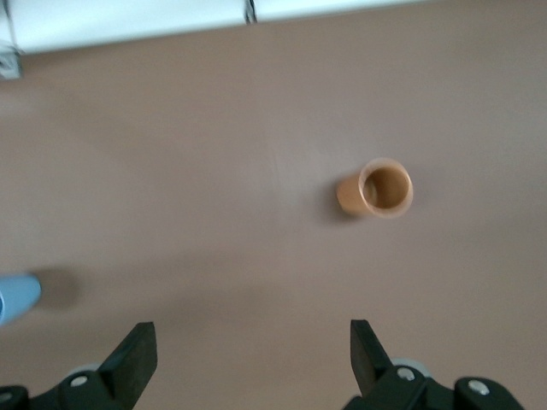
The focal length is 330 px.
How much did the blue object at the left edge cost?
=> Can't tell from the photo
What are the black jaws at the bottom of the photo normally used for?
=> Gripping and picking up objects
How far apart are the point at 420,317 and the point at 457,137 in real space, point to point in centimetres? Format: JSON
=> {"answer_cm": 34.9}
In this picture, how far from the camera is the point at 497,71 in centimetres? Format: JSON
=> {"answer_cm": 63.3}
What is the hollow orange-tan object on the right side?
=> It looks like a small cup lying tipped over on the surface.
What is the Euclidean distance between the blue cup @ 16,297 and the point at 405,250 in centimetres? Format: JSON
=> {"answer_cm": 65.2}
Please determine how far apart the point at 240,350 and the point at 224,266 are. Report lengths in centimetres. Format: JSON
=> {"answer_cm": 15.6}
